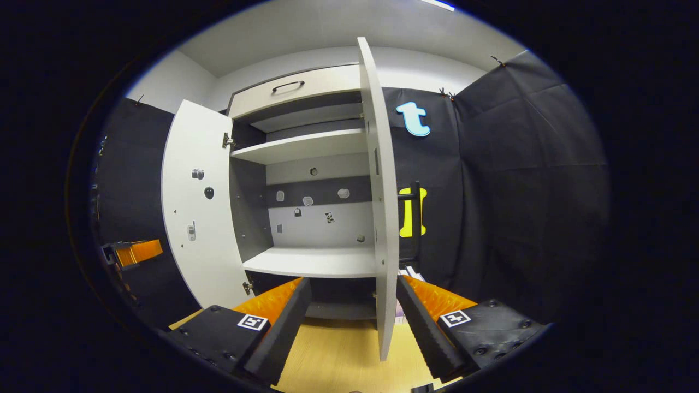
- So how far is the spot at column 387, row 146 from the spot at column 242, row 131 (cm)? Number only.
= 66.6
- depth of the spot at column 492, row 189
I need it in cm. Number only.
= 70.1
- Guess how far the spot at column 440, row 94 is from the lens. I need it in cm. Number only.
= 82.5
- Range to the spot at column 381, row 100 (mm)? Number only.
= 181
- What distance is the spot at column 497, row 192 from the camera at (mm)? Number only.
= 673
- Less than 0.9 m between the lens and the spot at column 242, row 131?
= Yes.
